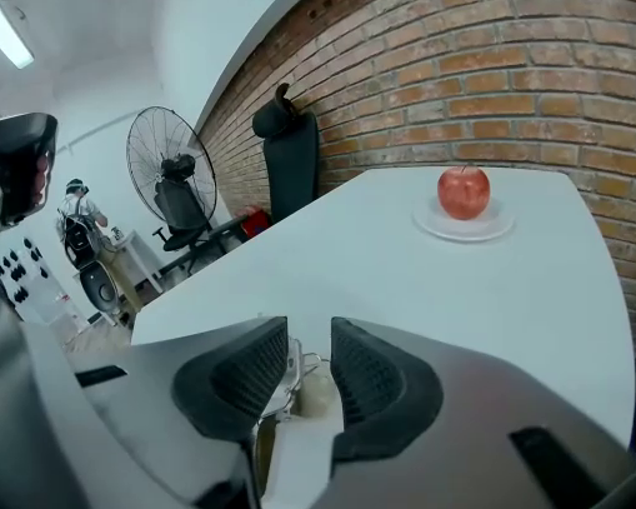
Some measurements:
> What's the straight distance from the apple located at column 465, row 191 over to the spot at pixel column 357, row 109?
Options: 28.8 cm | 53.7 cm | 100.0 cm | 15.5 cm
53.7 cm
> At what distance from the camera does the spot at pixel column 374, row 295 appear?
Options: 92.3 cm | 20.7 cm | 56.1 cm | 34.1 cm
20.7 cm
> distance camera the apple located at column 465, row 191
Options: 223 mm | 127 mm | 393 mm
223 mm
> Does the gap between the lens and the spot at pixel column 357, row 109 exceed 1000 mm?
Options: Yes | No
No
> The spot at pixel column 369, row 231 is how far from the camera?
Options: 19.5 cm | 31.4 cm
31.4 cm
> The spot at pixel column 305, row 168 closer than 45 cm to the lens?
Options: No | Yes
No
